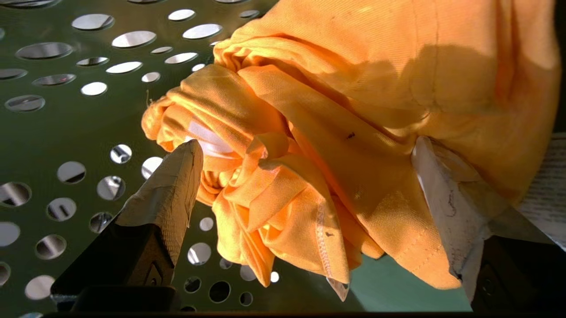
the spot at 232,276 depth estimate	246 millimetres
viewer distance to the spot at 211,298	239 millimetres
dist the spot at 211,298 to the spot at 48,256	120 millimetres
the spot at 198,296 camera range	234 millimetres
camera-to-spot at 48,256 distance	175 millimetres
distance the spot at 232,276 to the spot at 198,296	31 millimetres
